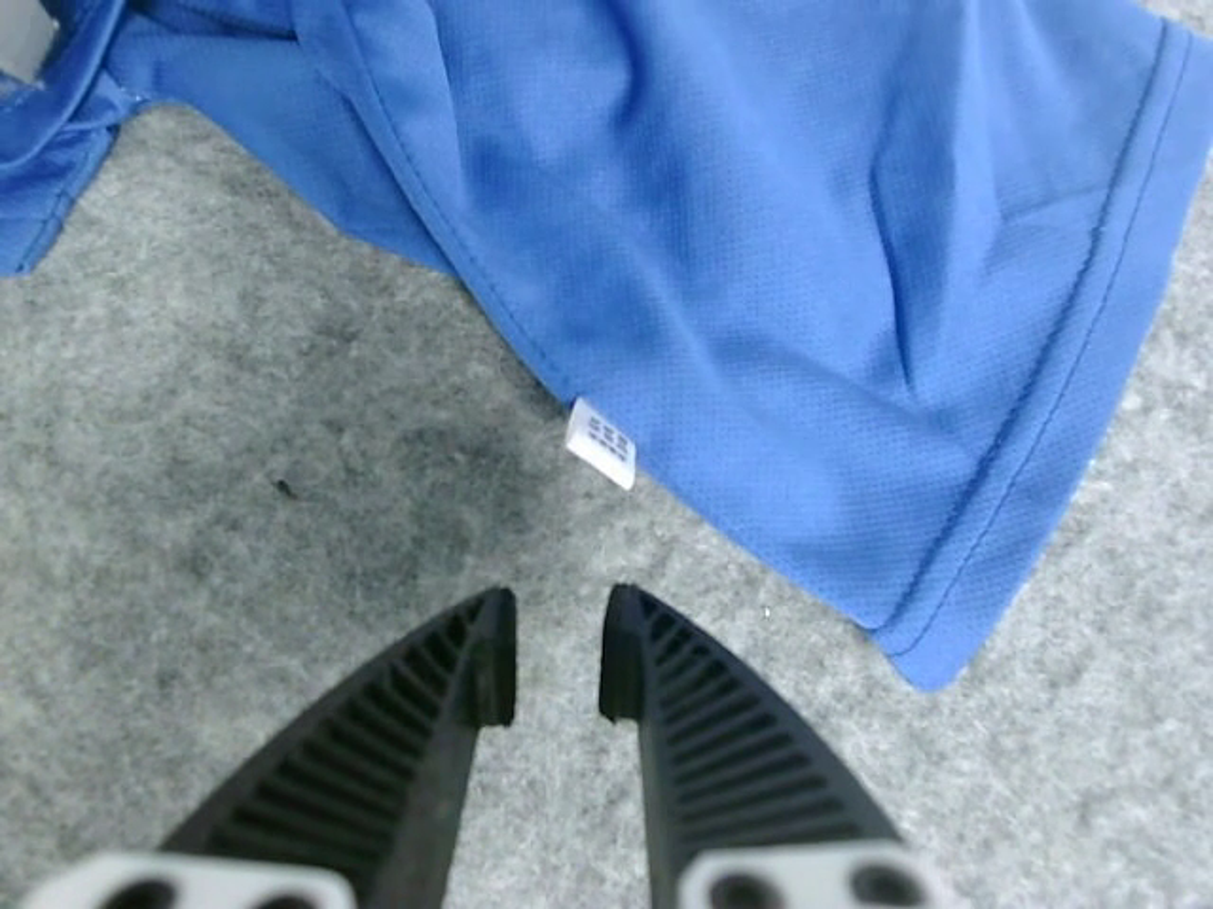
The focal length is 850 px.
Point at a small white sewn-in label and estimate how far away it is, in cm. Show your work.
Pixel: (603, 442)
Endpoints: (569, 419), (636, 469)
Size in the image = √((636 − 569)² + (469 − 419)²) = 84 px
Real size ≈ 1.7 cm
Distance = focal length × real size / size in the image = 850 × 1.7 / 84 = 17.2 cm
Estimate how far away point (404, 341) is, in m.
0.18
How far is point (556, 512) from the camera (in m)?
0.17
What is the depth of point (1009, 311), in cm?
19.1
